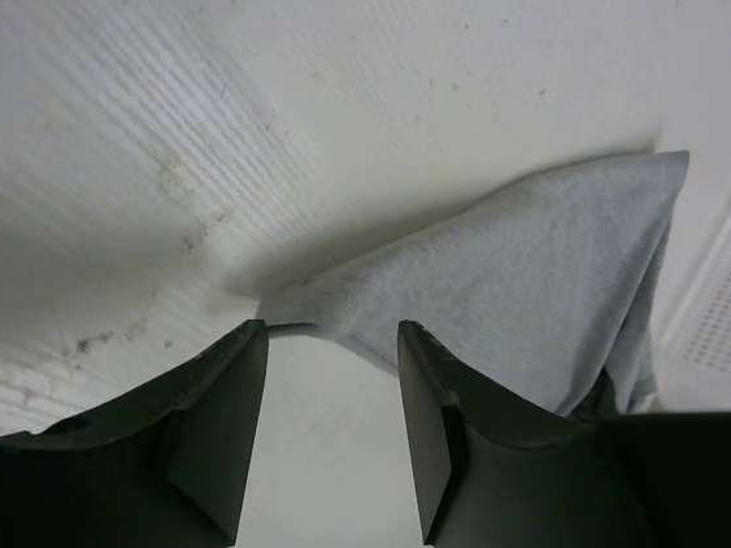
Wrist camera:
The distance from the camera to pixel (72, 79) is 0.121 m.
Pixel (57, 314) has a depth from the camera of 0.137 m.
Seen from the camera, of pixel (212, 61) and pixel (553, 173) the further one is pixel (553, 173).
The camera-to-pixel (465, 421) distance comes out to 0.073 m.
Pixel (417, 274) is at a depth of 0.224 m.
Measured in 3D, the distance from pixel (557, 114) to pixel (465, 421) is 0.264 m.
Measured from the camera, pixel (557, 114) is 0.292 m away.
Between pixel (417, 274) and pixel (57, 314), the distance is 0.140 m.
